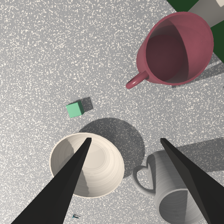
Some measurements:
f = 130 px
(1) Which has the lower depth value, the block at (75, 109) or the surface at (102, 165)?
Solution: the block at (75, 109)
(2) From the camera's viewpoint, is the bowl at (95, 166) closer in than the mug at (174, 51)? True or false?
Solution: false
(3) How much extra depth does the surface at (221, 6) have over the surface at (85, 76)? Give it in cm. Round it. Say it as you would aloud.
Solution: five centimetres
(4) What depth would a depth sensor at the camera report for the surface at (4, 66)? Give it in cm. Round it. Say it as you would aloud.
Solution: twenty-six centimetres
